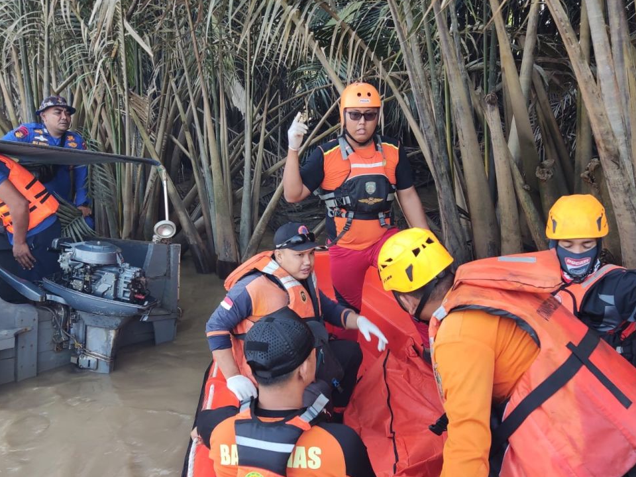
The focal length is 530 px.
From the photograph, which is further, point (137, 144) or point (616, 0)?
point (137, 144)

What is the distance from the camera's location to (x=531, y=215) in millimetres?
3388

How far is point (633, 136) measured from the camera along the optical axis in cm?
272

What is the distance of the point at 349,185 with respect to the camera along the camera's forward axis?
3.43 meters

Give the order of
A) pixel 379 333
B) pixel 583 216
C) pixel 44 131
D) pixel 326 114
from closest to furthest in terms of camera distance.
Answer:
pixel 583 216 < pixel 379 333 < pixel 44 131 < pixel 326 114

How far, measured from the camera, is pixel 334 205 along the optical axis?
352cm

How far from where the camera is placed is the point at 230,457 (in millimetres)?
1722

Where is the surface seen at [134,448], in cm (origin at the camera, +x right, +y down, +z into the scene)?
(-106, 123, 314)

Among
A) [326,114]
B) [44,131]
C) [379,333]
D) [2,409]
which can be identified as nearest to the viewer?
[379,333]

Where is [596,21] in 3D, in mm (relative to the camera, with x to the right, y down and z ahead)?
(1279, -996, 2404)

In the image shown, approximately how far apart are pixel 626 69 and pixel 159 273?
147 inches

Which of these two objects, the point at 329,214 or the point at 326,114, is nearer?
the point at 329,214

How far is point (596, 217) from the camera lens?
2332 mm

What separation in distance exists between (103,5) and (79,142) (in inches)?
52.3

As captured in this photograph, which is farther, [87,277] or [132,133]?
[132,133]

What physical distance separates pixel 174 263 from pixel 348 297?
6.03 feet

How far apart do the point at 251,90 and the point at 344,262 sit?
355 centimetres

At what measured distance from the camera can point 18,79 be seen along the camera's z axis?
6435 millimetres

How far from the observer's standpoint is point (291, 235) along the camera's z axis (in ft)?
8.85

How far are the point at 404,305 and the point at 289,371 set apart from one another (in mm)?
524

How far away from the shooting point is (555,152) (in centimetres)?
359

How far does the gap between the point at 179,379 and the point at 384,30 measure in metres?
3.42

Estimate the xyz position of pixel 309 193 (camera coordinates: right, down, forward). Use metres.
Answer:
(-0.06, -0.30, 3.59)
